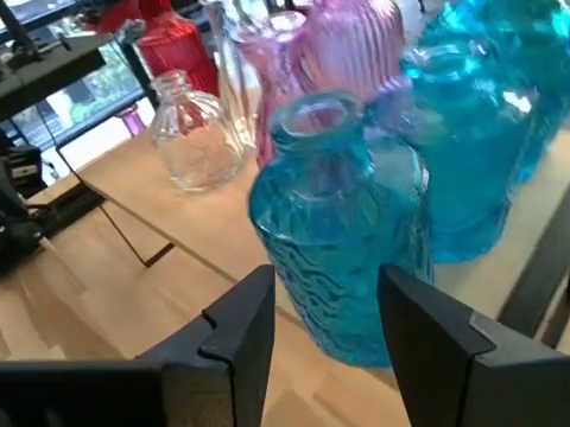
Along the line the hand is pointing, how far ahead of the fingertips does the blue vase near (x=463, y=116) lie?
[1] 3.8 inches
[2] 1.8 inches
2

how much sideways and how much vertical for the gripper to target the red vase near (x=170, y=45)
[1] right: 4.9 inches, then up: 3.0 inches
[2] left: 4.9 inches, then up: 3.0 inches
[3] right: 4.9 inches, then down: 3.0 inches
[4] left: 4.9 inches, then down: 3.0 inches
2

sideways and vertical correction to aim the gripper at the blue vase near (x=463, y=116)?
[1] left: 2.0 inches, then up: 1.6 inches
[2] right: 2.0 inches, then down: 1.6 inches
[3] right: 2.0 inches, then up: 1.6 inches
[4] left: 2.0 inches, then down: 1.6 inches
3

How far should I advance the hand so its fingertips are level with the red vase near (x=170, y=45)?
[1] 11.2 inches
[2] 19.4 inches
1

